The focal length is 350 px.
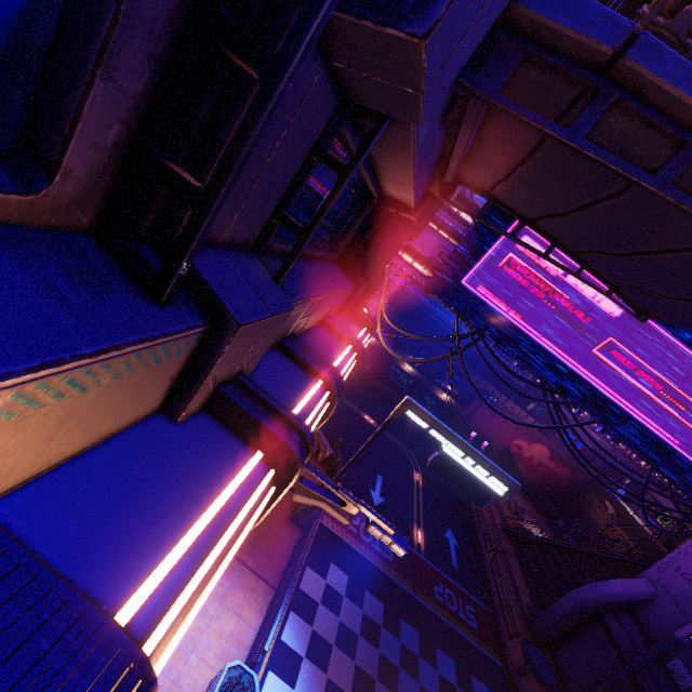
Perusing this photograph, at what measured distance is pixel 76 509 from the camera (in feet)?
4.53

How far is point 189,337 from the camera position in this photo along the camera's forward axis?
173cm

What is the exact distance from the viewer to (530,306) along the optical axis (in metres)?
11.7

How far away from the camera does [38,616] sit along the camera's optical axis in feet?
3.33

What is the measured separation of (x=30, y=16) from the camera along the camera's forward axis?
3.43ft

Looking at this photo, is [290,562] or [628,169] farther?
[290,562]

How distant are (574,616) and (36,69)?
82.0ft

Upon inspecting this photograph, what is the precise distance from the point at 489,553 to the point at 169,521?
25839mm

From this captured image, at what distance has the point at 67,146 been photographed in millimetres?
1201

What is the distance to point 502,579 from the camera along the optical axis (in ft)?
64.8

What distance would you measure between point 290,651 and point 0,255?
13.6 metres

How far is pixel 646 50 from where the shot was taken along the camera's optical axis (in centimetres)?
202

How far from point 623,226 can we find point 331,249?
13.1ft

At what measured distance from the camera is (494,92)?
7.77 ft

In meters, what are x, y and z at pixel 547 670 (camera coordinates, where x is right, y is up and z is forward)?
(9.71, -15.64, 16.66)

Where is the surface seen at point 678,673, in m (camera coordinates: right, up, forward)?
(13.47, -13.25, 14.02)

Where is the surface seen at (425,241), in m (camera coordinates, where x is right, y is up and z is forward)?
(2.85, 3.75, 12.43)

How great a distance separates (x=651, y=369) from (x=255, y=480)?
45.3ft

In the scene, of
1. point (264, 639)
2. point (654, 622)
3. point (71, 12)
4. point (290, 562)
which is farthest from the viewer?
point (654, 622)

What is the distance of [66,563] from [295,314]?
2594 millimetres

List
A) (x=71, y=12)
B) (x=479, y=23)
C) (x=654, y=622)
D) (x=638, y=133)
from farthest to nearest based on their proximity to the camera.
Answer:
1. (x=654, y=622)
2. (x=638, y=133)
3. (x=479, y=23)
4. (x=71, y=12)

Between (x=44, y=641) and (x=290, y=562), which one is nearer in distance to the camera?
(x=44, y=641)

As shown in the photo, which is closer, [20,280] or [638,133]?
[20,280]
